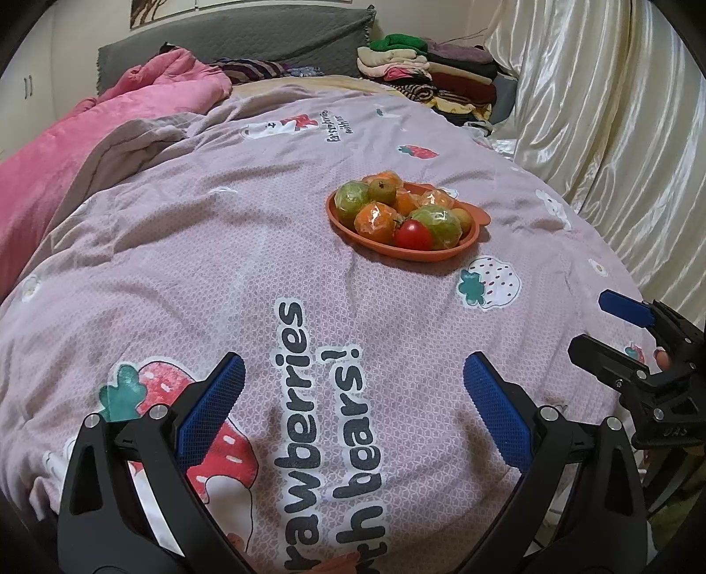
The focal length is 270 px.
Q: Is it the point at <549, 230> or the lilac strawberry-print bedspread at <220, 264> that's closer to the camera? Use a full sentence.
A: In the depth comparison of the point at <549, 230> and the lilac strawberry-print bedspread at <220, 264>, the closer one is the lilac strawberry-print bedspread at <220, 264>.
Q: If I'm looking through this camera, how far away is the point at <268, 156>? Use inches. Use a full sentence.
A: From where the picture was taken, the point at <268, 156> is about 12.8 inches away.
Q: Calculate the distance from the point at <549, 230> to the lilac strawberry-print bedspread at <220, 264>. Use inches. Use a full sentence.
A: Taking depth into account, the point at <549, 230> and the lilac strawberry-print bedspread at <220, 264> are 16.5 inches apart.
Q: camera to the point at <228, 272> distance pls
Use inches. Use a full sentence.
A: The distance from the camera to the point at <228, 272> is 7.7 inches.
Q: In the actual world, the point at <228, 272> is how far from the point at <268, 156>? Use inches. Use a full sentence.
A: The real-world distance between the point at <228, 272> and the point at <268, 156> is approximately 8.2 inches.
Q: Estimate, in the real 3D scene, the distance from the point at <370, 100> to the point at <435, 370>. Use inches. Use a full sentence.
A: distance from the point at <370, 100> to the point at <435, 370> is roughly 32.1 inches
